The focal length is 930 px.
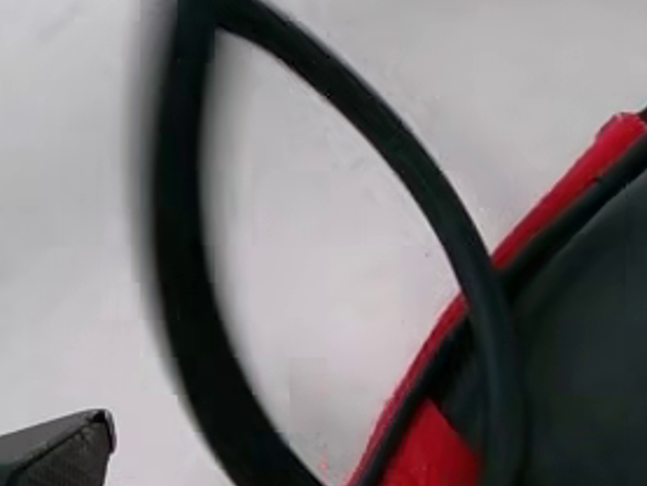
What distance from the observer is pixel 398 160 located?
5.61 inches

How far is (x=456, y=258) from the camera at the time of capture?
0.411ft

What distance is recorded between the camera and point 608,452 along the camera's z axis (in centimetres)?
10.7

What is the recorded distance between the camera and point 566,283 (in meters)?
0.123

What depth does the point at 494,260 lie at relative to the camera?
12.9 centimetres

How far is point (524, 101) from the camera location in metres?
0.165

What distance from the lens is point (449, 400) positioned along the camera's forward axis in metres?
0.119

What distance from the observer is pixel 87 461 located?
0.302ft

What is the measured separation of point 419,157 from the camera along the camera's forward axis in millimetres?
141
